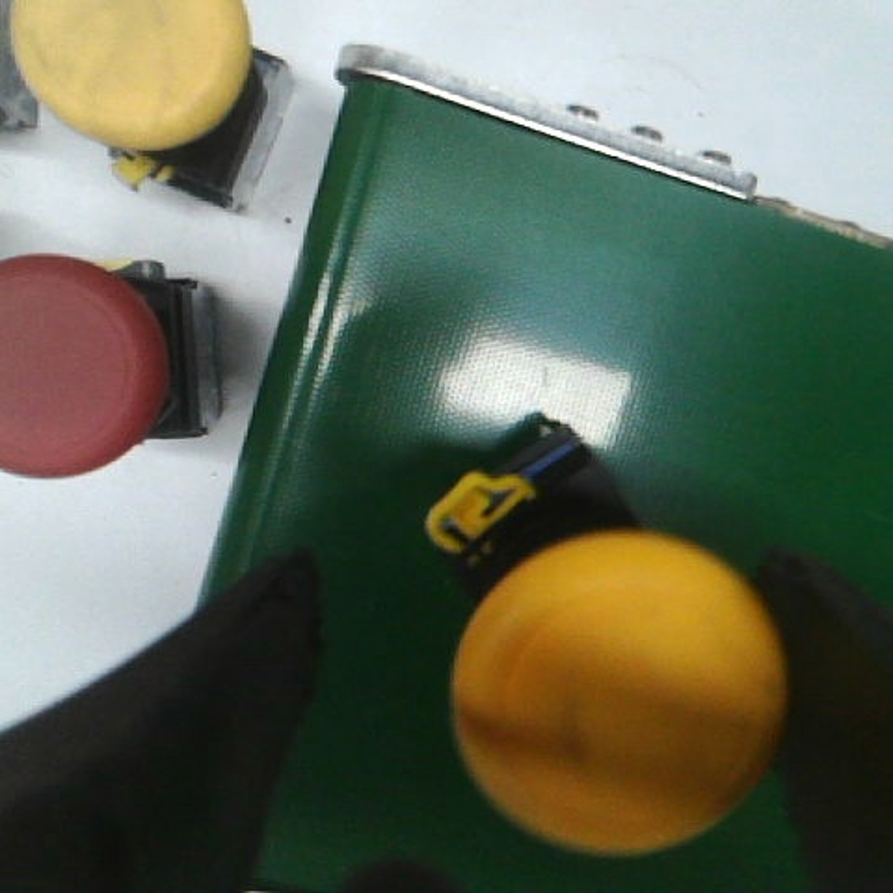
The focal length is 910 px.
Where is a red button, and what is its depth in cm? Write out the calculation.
Pixel: (54, 352)
Endpoints: (54, 255), (54, 475)
Size in pixels = 475 − 255 = 220 px
Real size ≈ 3.7 cm
Distance = focal length × real size / size in pixels = 910 × 3.7 / 220 = 15.3 cm
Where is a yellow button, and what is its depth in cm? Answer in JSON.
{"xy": [146, 75], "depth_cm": 15.4}
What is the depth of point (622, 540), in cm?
11.8
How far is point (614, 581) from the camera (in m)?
0.113
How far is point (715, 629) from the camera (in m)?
0.112
